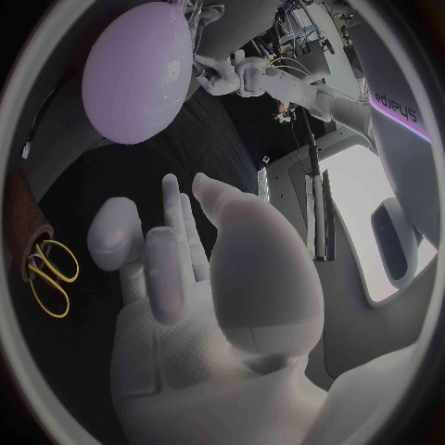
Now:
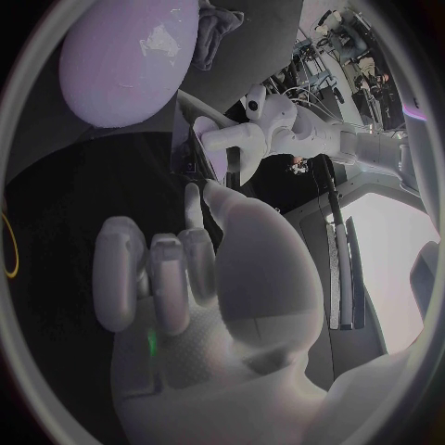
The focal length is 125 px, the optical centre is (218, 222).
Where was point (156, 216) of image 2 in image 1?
[155, 185]
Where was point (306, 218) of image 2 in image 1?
[294, 165]
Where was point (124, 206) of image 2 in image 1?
[126, 184]
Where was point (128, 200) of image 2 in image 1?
[128, 178]
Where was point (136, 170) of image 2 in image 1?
[130, 148]
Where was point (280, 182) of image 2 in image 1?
[268, 130]
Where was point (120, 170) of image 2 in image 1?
[116, 153]
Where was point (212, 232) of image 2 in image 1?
hidden
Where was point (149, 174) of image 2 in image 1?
[142, 149]
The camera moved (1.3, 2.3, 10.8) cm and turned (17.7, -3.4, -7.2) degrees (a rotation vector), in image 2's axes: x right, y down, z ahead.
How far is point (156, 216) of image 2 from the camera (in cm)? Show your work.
In image 1: (155, 185)
Lens distortion: too large to triangulate
Depth by eye ≈ 66.4 cm
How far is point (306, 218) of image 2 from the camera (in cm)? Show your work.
In image 1: (294, 165)
Lens distortion: too large to triangulate
Depth by eye ≈ 214.3 cm
